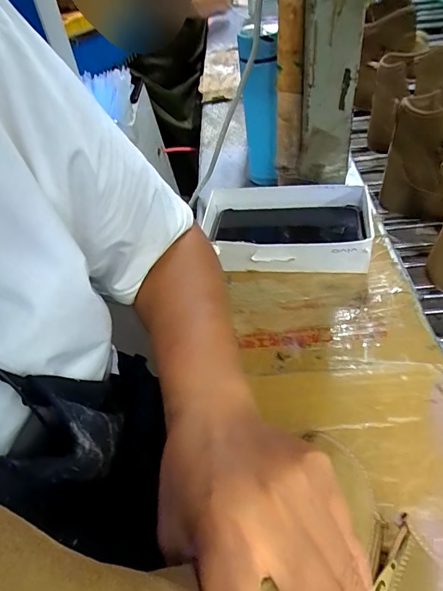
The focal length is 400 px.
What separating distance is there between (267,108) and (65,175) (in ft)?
1.116

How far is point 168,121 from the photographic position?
4.027 feet

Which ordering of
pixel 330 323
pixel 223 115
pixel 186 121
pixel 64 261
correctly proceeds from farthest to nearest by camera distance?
pixel 186 121
pixel 223 115
pixel 330 323
pixel 64 261

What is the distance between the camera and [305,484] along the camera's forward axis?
18.1cm

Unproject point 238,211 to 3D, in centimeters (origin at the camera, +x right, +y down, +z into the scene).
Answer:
(2.2, -10.7, 50.9)

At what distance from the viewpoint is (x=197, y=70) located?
1.255m

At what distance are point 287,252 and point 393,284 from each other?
0.118 meters

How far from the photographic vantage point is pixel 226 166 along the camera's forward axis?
2.069ft

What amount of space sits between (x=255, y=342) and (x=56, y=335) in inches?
8.55

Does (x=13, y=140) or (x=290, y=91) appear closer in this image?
(x=13, y=140)

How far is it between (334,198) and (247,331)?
7.82 inches

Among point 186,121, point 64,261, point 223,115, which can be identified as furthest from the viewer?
point 186,121

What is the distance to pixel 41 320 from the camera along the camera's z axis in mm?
215

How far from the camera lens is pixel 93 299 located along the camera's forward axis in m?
0.238

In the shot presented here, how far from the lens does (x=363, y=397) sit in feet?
1.127

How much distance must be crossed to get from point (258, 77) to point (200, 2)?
0.894m

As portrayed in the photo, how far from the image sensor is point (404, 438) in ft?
1.025

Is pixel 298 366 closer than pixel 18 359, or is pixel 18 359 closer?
pixel 18 359

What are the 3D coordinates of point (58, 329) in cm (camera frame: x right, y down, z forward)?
(-9.1, 1.9, 22.4)

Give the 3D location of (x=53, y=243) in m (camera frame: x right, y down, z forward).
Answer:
(-0.087, -0.027, 0.207)

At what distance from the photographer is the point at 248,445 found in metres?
0.202

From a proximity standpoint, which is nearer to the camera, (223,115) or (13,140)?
(13,140)

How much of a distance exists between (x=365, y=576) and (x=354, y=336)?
23.7 centimetres
